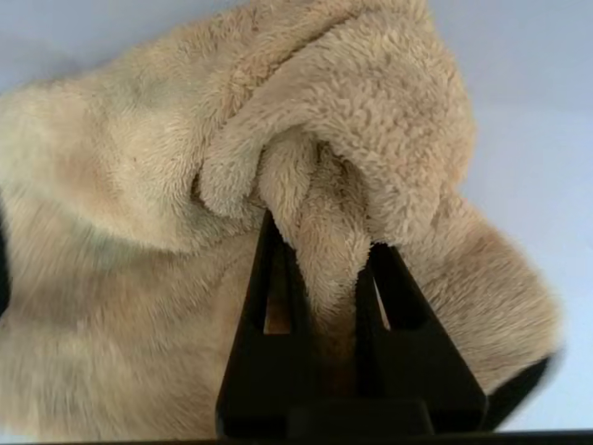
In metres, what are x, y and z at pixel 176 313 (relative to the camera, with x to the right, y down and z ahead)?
(-0.040, 0.030, 0.130)

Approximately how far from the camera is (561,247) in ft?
0.48

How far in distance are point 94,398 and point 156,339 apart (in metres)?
0.03

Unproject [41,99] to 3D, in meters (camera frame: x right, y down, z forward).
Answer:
(-0.079, -0.038, 0.121)

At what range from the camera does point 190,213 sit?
12.2 cm

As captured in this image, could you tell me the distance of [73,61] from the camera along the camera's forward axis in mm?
134

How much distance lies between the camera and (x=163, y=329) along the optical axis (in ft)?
0.43

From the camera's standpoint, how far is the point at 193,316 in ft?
0.43

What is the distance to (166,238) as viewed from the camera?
12.5cm

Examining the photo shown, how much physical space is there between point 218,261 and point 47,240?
0.184 feet

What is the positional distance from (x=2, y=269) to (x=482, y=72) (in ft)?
0.57

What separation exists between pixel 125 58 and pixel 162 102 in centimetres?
2.2

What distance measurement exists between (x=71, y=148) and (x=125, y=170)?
2.0 cm

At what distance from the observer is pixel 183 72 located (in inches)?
4.76

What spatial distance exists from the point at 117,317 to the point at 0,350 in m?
0.04

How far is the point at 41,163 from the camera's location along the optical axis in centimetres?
12.3

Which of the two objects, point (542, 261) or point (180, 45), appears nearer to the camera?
point (180, 45)

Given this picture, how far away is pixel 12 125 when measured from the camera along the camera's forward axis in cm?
12.1

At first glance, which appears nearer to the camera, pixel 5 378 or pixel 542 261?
pixel 5 378

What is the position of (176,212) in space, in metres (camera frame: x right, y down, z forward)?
(-0.037, -0.003, 0.121)
